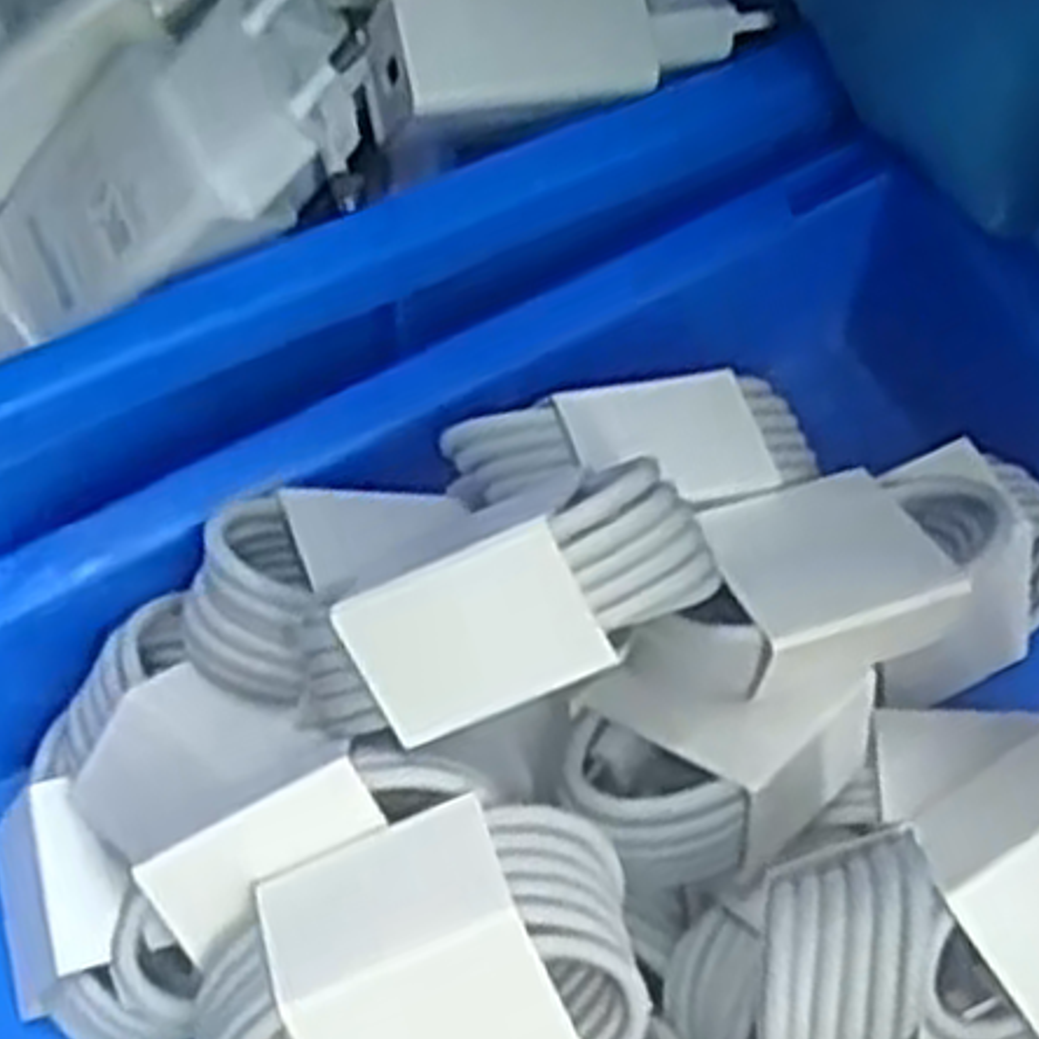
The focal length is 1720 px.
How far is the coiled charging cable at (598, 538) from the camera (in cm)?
25.5
